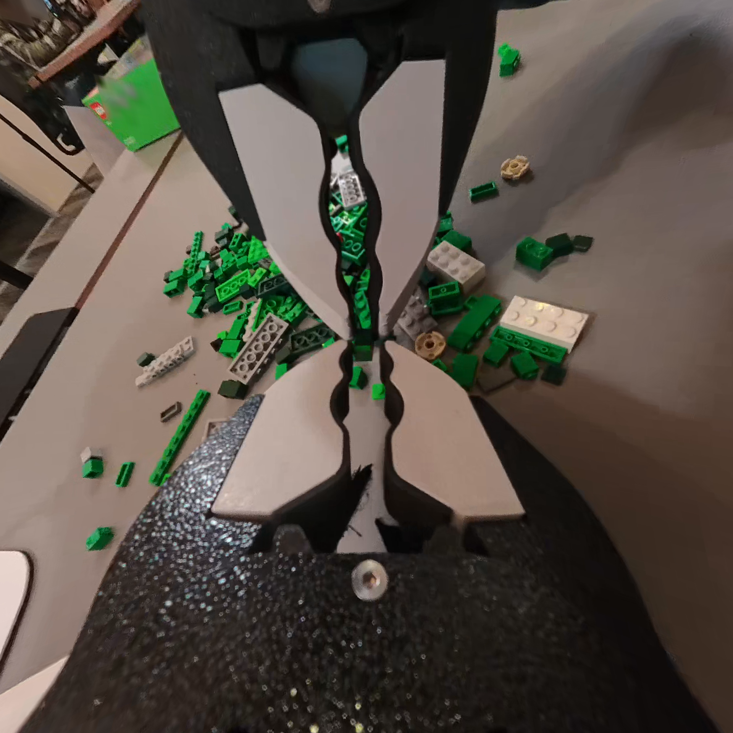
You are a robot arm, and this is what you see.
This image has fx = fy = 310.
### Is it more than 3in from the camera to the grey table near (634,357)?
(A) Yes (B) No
(A) Yes

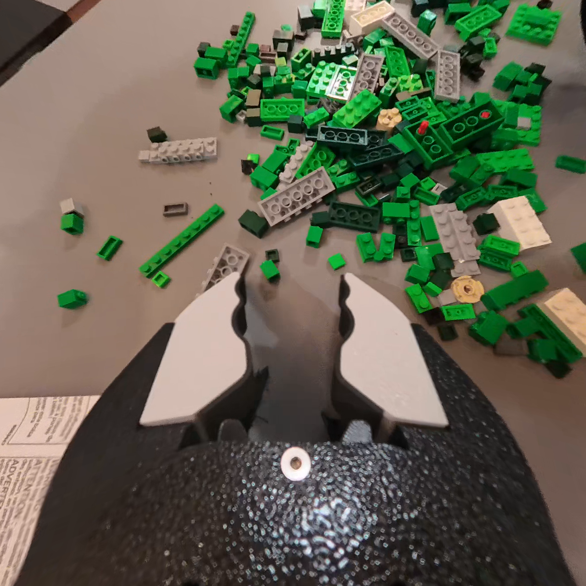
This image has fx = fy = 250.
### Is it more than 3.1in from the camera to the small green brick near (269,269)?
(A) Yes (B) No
(A) Yes

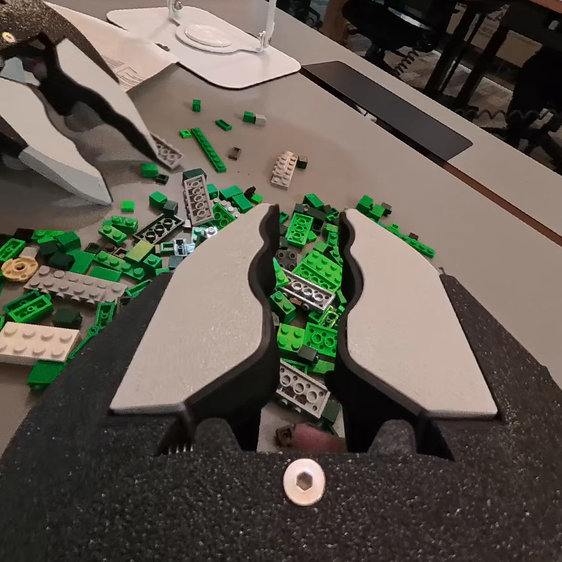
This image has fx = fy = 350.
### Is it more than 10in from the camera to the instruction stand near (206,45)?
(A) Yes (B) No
(A) Yes

